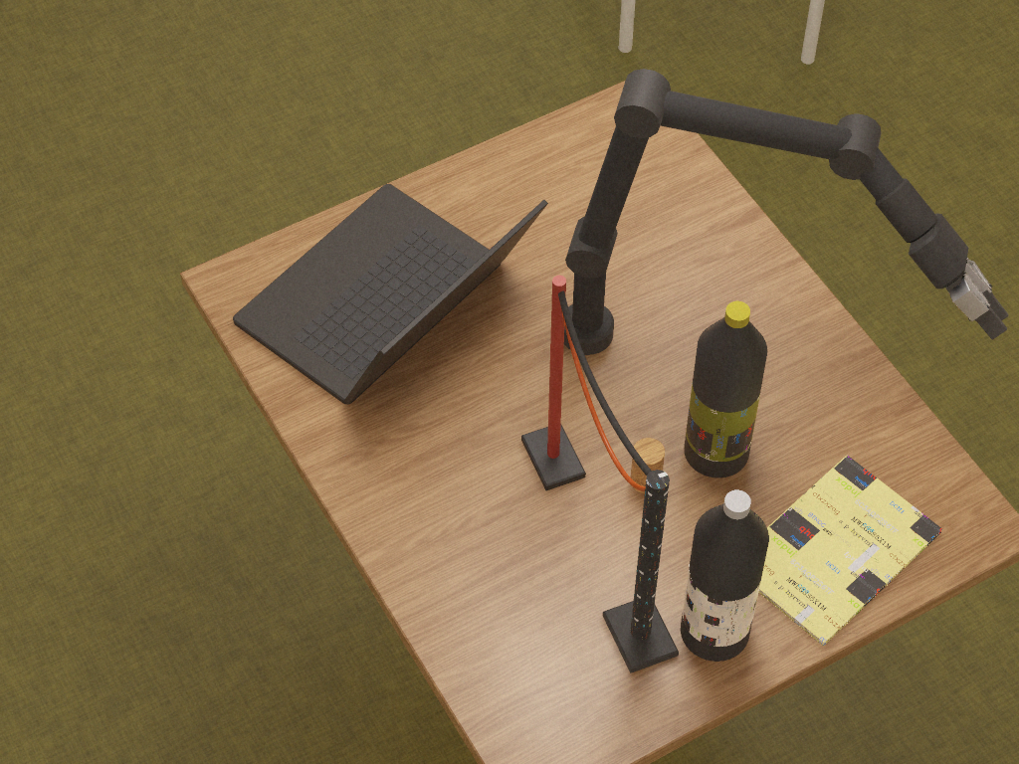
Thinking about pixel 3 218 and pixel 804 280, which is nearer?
pixel 804 280

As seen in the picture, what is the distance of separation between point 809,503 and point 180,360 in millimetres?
1526

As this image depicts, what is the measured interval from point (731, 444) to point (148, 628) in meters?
1.28

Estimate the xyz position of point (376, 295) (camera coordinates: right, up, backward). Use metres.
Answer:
(-0.187, 0.121, -2.880)

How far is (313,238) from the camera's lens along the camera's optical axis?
295.6cm

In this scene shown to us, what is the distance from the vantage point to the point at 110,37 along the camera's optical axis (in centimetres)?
429.6

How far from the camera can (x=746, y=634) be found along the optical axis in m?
2.54

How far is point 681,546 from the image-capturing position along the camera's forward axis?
8.731 feet

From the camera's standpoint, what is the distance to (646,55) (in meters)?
4.27

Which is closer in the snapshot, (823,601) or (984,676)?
(823,601)

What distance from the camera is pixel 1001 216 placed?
4.02 m

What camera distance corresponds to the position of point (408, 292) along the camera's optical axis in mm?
2883

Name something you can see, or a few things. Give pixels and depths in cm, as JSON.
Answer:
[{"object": "laptop", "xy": [371, 290], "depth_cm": 288.5}, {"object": "bottle", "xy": [723, 579], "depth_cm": 239.8}]

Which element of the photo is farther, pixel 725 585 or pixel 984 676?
pixel 984 676

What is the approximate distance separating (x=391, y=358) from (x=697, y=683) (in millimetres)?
596

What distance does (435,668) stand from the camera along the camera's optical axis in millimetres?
2560

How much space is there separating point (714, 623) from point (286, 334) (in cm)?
75.4

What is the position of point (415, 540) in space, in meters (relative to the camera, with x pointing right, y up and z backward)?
(-0.122, -0.207, -2.666)
